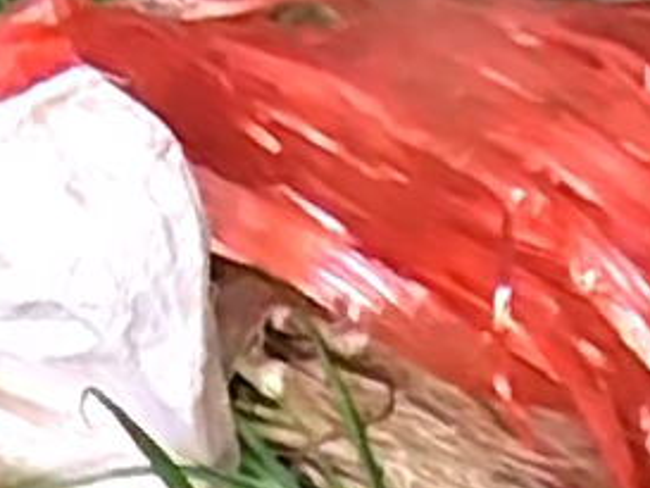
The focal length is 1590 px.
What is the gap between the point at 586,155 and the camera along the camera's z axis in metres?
0.72

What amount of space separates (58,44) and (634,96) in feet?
0.88

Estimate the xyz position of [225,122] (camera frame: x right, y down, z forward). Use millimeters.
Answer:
(-44, -53, 703)

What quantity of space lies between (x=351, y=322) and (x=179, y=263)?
17.4 centimetres

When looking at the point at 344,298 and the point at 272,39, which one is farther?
the point at 272,39

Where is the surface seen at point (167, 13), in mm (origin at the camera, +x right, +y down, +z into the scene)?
(-78, -114, 799)

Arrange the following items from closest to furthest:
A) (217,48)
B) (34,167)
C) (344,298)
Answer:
(34,167)
(344,298)
(217,48)

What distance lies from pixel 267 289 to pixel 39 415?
0.345 ft

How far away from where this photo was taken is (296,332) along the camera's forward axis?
2.085ft

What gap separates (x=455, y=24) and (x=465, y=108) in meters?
0.05

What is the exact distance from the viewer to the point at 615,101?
74.0 cm

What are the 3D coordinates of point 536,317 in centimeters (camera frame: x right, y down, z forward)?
(8.8, 3.1, 65.6)

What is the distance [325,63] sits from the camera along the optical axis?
74.9 cm

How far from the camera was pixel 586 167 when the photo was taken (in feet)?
2.36

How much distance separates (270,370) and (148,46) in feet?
0.65

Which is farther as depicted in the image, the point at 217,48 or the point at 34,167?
the point at 217,48

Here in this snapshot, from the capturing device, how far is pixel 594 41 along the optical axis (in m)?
0.75

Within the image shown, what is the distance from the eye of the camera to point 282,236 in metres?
0.63

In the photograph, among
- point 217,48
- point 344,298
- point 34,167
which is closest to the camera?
point 34,167

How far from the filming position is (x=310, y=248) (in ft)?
2.06

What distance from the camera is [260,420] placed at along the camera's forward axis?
61.5 centimetres
